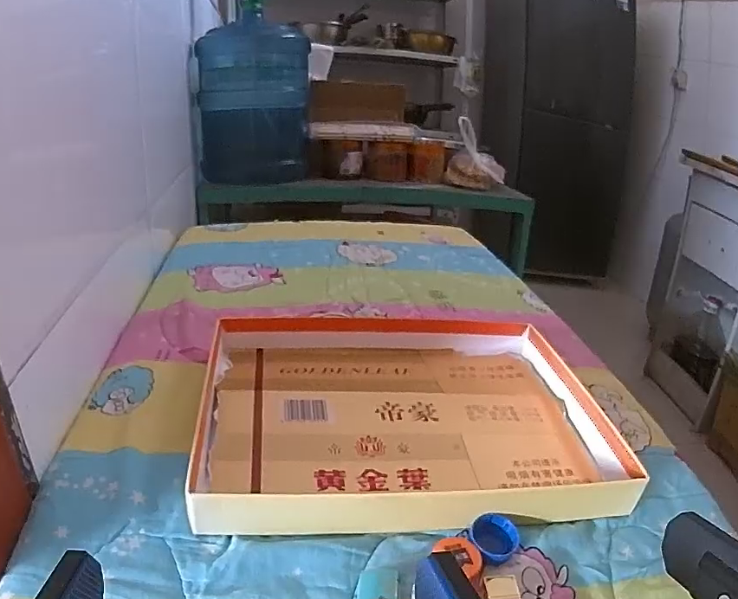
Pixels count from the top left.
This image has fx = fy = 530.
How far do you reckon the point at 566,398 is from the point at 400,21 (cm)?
Approximately 239.2cm.

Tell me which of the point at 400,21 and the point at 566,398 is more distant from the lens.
The point at 400,21.

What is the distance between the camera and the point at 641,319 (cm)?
Approximately 211.9cm.

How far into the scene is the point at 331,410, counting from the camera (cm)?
Approximately 39.1cm.

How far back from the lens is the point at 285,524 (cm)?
Approximately 27.7cm.

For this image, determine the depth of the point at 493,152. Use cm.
Approximately 233.4cm.

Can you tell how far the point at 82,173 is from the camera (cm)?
Approximately 41.5cm.

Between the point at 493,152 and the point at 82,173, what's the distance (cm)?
Approximately 215.8cm.

